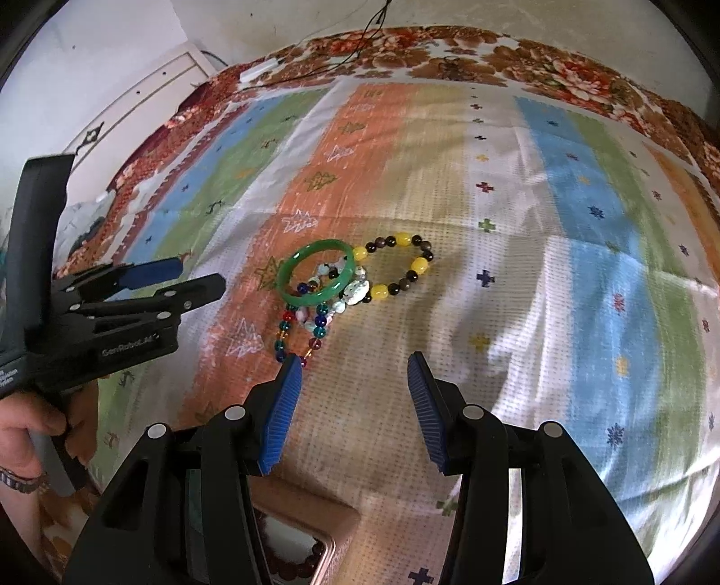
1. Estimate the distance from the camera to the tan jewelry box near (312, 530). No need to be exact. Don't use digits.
ninety-three millimetres
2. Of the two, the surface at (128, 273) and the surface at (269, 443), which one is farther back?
the surface at (128, 273)
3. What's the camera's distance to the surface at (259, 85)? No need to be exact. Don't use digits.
six hundred thirteen millimetres
